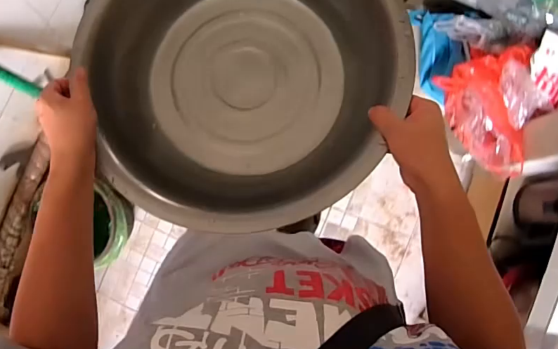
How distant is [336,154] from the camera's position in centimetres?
55.1

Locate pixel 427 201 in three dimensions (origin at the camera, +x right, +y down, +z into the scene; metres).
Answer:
(0.153, 0.031, 0.432)

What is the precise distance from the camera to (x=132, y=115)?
0.554m

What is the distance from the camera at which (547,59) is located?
977 millimetres

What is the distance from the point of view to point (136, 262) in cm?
137.5

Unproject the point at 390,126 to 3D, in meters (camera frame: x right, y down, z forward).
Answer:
(0.118, -0.048, 0.445)

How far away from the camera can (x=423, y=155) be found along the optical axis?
0.424 meters

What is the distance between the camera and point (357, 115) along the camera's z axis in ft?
1.860

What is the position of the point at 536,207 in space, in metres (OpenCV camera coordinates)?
(0.668, 0.115, 0.991)

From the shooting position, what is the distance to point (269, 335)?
1.008 feet

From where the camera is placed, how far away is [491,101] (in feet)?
3.807

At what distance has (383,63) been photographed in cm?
50.3
